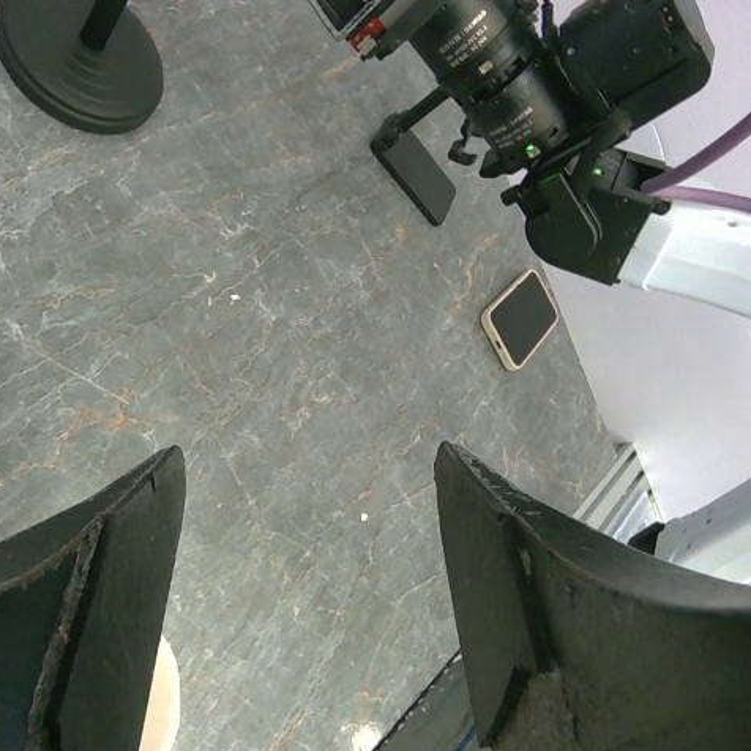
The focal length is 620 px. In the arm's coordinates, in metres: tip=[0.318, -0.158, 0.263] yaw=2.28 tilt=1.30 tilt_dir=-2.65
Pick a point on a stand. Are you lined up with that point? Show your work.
Stand: pixel (81, 59)
Going straight down, the gripper lands at: (30, 539)
Offset right in the image ≈ -0.020 m (measured in the arm's xy plane; from this camera angle, the point appears right of the landing spot)
Offset up in the image ≈ 0.308 m
Image right, in the arm's axes = (cos(yaw), sin(yaw)) = (cos(2.28), sin(2.28)) = (-0.651, 0.759)
Image up, in the arm's axes = (-sin(yaw), cos(yaw)) = (-0.759, -0.651)
Move = offset right * image right + offset up * image up = -0.020 * (-0.651, 0.759) + 0.308 * (-0.759, -0.651) = (-0.221, -0.216) m
Target = tip + move = (0.318, -0.158) + (-0.221, -0.216) = (0.097, -0.374) m
Length of the move = sqrt((-0.221)^2 + (-0.216)^2) = 0.309 m
Lined up (within 0.02 m)? 0.309 >= 0.02, so no
